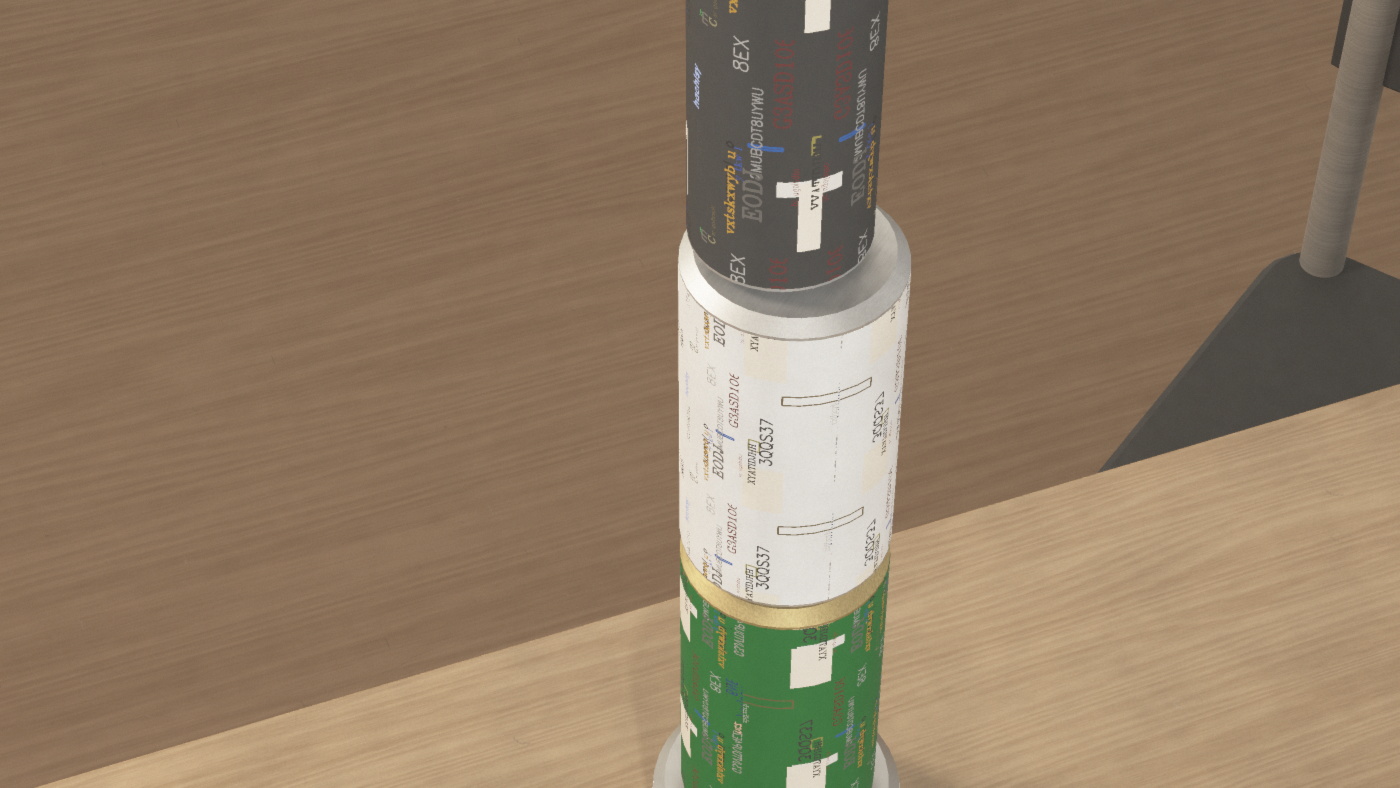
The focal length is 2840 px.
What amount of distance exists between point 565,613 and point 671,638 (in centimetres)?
114.6

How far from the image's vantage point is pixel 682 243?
809mm

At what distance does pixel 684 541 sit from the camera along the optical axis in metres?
0.877

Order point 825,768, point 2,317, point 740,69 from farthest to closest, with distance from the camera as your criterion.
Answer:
point 2,317
point 825,768
point 740,69

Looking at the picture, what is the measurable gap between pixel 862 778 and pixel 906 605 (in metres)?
0.139

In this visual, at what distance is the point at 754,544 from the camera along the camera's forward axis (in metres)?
0.846

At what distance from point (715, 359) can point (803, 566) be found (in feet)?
0.274

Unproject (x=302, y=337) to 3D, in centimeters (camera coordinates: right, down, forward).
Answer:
(-33.8, -4.8, 241.7)

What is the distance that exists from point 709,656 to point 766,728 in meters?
0.032

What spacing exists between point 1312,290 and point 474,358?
0.839 metres

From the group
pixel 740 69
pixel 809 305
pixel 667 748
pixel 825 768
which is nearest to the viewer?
pixel 740 69

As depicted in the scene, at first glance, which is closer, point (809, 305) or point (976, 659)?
point (809, 305)

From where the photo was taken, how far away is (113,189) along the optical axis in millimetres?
2550

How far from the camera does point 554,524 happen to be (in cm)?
226.7

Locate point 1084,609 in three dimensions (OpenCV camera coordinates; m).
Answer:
(0.145, 0.081, 1.074)

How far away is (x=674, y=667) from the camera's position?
1.054 m

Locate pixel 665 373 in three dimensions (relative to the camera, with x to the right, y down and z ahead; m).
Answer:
(-0.029, -0.017, 2.387)

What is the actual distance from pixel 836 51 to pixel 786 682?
23.9cm

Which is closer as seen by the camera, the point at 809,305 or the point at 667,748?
the point at 809,305

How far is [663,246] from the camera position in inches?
98.33

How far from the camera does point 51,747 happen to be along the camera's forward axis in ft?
6.925

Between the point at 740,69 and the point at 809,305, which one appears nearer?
the point at 740,69

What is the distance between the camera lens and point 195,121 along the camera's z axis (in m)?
2.616
